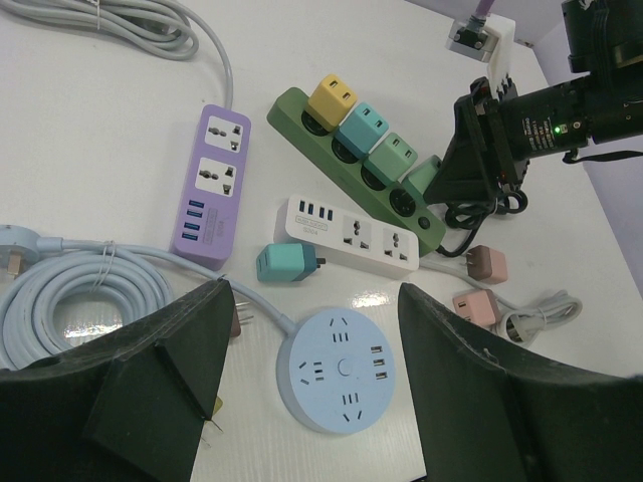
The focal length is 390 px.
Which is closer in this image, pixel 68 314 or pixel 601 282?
pixel 68 314

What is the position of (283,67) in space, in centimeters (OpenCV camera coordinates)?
(-5.2, -22.0, 48.7)

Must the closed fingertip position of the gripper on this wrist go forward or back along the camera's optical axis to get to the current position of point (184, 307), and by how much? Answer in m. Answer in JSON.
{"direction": "back", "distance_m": 0.039}

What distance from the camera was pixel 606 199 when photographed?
75.5cm

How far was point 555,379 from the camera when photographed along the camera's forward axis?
60 mm

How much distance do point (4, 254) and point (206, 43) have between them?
307mm

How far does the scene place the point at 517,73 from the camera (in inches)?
30.67

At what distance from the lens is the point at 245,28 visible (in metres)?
0.481

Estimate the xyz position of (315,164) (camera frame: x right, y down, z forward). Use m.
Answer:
(-0.011, -0.092, 0.450)

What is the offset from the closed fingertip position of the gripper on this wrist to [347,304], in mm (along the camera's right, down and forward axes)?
(26, 46, 256)

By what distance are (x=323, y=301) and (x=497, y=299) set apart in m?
0.243

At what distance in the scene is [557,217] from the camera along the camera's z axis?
652 mm

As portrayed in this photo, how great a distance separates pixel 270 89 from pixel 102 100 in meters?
0.182

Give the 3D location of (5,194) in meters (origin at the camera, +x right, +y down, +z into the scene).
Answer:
(-0.248, -0.039, 0.301)

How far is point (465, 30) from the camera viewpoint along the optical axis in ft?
1.029

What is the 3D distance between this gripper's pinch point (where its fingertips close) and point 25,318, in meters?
0.202

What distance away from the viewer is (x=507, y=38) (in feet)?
1.048

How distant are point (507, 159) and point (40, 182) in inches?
15.40

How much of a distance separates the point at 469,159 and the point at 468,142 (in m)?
0.018

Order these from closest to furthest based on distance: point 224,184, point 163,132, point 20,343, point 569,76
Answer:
point 20,343 → point 224,184 → point 163,132 → point 569,76

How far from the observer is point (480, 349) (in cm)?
8.2

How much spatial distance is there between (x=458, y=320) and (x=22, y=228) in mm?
299

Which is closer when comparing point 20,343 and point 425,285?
point 20,343

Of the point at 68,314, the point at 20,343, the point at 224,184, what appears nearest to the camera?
the point at 20,343

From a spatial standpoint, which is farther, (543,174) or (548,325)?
(543,174)

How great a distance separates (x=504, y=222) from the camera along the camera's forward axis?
1.902 ft

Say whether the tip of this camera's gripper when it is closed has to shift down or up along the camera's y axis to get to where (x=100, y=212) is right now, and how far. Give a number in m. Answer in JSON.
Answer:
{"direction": "up", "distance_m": 0.043}
